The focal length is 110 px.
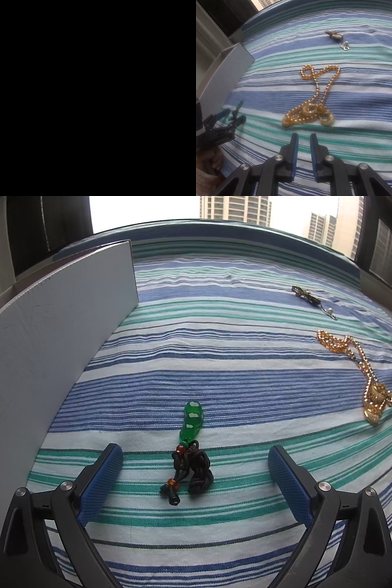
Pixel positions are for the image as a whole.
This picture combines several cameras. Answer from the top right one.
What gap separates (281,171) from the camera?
0.064 metres

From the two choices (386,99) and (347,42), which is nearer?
(386,99)

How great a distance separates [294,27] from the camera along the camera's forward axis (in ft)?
1.414

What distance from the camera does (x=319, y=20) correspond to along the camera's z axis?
0.378 metres

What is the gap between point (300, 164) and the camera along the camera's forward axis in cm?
15.2

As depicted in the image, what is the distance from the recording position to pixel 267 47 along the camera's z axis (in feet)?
1.383

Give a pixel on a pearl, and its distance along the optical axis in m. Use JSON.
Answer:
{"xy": [346, 43], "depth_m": 0.234}

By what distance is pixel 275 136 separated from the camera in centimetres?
19.8

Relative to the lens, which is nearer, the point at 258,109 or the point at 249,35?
the point at 258,109

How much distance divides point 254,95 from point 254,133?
11.3 centimetres

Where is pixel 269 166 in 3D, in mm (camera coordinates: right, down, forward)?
(-17, 45, 64)

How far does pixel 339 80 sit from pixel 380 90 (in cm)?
8.1

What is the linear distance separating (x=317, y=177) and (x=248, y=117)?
0.789 feet

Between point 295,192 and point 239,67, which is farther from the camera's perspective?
point 239,67

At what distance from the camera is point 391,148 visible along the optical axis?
9.9 centimetres

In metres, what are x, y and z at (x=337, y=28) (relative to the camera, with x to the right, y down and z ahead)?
(0.136, -0.236, 0.299)

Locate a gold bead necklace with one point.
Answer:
[316, 101]

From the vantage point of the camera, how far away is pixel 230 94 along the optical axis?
37.4cm

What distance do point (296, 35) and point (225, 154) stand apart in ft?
1.495
